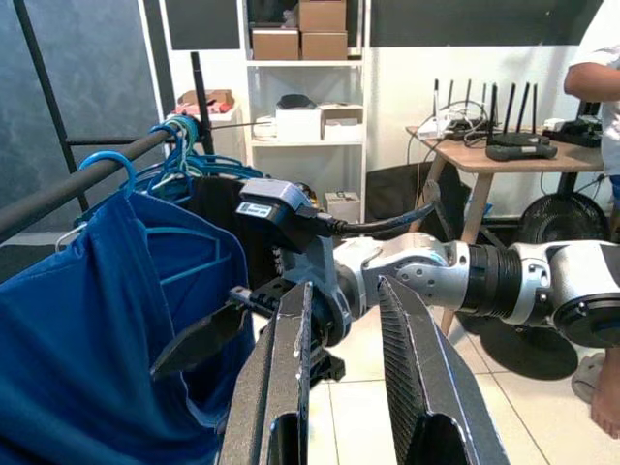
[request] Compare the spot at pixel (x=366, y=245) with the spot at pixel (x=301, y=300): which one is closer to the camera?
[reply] the spot at pixel (x=301, y=300)
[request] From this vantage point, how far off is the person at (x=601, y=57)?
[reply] approx. 987 millimeters
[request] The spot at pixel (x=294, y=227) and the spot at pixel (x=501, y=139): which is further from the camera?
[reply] the spot at pixel (x=501, y=139)
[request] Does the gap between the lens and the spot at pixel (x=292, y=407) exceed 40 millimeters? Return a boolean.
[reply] true
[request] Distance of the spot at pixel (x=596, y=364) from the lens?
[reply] approx. 1212 millimeters
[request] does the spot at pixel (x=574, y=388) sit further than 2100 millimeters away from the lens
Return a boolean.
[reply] false
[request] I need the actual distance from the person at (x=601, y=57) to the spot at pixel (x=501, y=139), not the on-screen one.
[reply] approx. 323 millimeters
